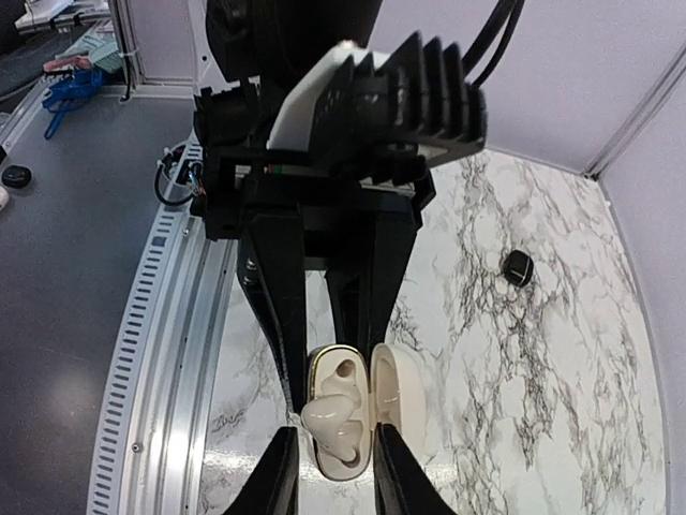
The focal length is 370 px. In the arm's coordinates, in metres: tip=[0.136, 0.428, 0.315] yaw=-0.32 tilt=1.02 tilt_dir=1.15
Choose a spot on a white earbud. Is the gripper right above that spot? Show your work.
White earbud: pixel (325, 415)
Spot straight below the gripper: (323, 447)
Offset right in the image ≈ 0.000 m
Offset up in the image ≈ 0.012 m
Image right, in the arm's axes = (cos(yaw), sin(yaw)) = (cos(-0.32), sin(-0.32)) = (0.949, -0.315)
Image up, in the arm's axes = (-sin(yaw), cos(yaw)) = (0.315, 0.949)
Move = offset right × image right + offset up × image up = 0.000 × (0.949, -0.315) + 0.012 × (0.315, 0.949) = (0.004, 0.011) m
Goal = tip + move = (0.136, 0.428) + (0.004, 0.011) = (0.140, 0.439) m
Length of the move = √(0.004² + 0.011²) = 0.012 m
Lined up (within 0.02 m)? 0.012 < 0.02, so yes
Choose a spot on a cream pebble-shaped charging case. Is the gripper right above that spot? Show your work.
Cream pebble-shaped charging case: pixel (387, 396)
Spot straight below the gripper: (323, 447)
Offset right in the image ≈ 0.023 m
Offset up in the image ≈ 0.018 m
Image right, in the arm's axes = (cos(yaw), sin(yaw)) = (cos(-0.32), sin(-0.32)) = (0.949, -0.315)
Image up, in the arm's axes = (-sin(yaw), cos(yaw)) = (0.315, 0.949)
Move = offset right × image right + offset up × image up = 0.023 × (0.949, -0.315) + 0.018 × (0.315, 0.949) = (0.027, 0.010) m
Goal = tip + move = (0.136, 0.428) + (0.027, 0.010) = (0.163, 0.438) m
Length of the move = √(0.027² + 0.010²) = 0.029 m
Lined up (within 0.02 m)? 0.029 ≥ 0.02, so no
